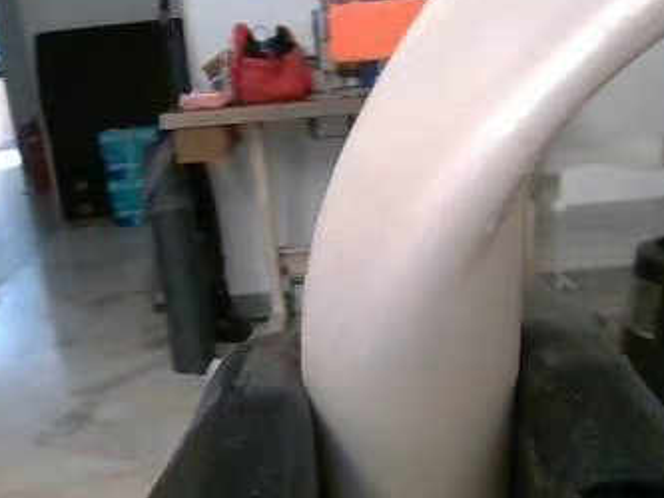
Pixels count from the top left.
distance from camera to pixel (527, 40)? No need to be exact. 0.06 m
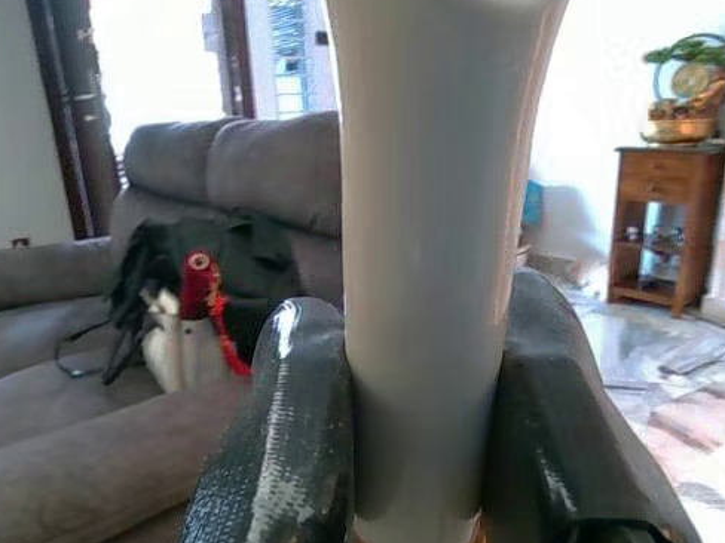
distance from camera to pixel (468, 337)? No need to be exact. 0.07 m
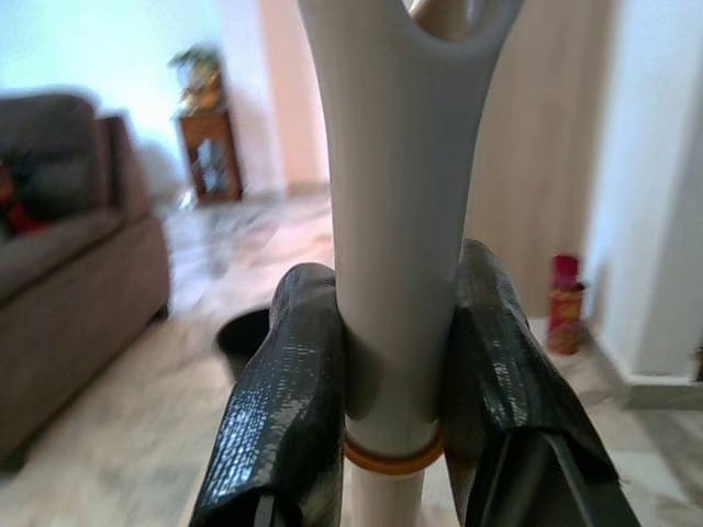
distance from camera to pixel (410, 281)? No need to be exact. 0.07 m
